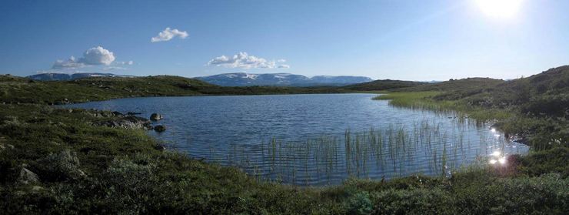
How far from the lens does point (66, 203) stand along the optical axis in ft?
41.1

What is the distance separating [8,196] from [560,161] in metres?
22.9

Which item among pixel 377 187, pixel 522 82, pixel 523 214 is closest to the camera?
pixel 523 214

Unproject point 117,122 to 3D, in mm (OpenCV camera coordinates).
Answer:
(-17407, 1521, 38438)

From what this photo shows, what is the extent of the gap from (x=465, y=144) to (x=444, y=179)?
47.6ft

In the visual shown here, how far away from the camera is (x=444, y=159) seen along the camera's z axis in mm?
20625

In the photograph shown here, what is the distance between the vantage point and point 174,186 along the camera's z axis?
1486 cm

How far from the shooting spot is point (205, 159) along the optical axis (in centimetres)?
2575

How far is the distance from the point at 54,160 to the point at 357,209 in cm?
1330

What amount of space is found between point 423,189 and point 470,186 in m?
1.88

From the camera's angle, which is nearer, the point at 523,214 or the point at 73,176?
the point at 523,214

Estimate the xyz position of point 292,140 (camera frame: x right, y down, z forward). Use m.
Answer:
(0.72, 2.94, 32.88)

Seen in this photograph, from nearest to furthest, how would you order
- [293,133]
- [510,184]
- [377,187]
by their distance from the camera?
[510,184] < [377,187] < [293,133]

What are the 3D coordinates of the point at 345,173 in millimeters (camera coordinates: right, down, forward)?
(3528, 3816, 21312)

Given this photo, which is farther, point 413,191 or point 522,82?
point 522,82

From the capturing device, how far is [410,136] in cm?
3306

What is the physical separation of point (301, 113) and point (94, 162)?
44.3 meters

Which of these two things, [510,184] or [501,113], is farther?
[501,113]

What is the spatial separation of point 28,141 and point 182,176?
1052 cm

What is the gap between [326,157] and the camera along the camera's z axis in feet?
78.9

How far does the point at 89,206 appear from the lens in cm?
1247

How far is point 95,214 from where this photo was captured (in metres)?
12.0

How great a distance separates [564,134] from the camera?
944 inches
